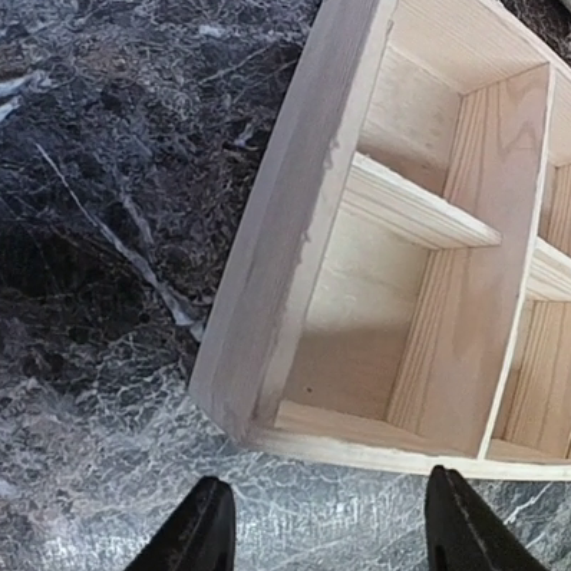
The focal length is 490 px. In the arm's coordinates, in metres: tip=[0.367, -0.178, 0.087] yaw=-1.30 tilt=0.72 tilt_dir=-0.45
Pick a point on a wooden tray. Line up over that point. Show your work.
Wooden tray: at (466, 261)
Going straight down, the gripper lands at: (292, 470)
Offset right in the image ≈ 0.084 m
Offset up in the image ≈ 0.050 m
Image right, in the arm's axes = (cos(yaw), sin(yaw)) = (cos(-1.30), sin(-1.30)) = (0.267, -0.964)
Image up, in the arm's axes = (-sin(yaw), cos(yaw)) = (0.964, 0.267)
Move = offset right × image right + offset up × image up = 0.084 × (0.267, -0.964) + 0.050 × (0.964, 0.267) = (0.071, -0.068) m
New position = tip + move = (0.367, -0.178) + (0.071, -0.068) = (0.438, -0.246) m
Length of the move = √(0.071² + (-0.068)²) = 0.098 m
Lined up before the move (within 0.02 m)? 0.098 ≥ 0.02, so no
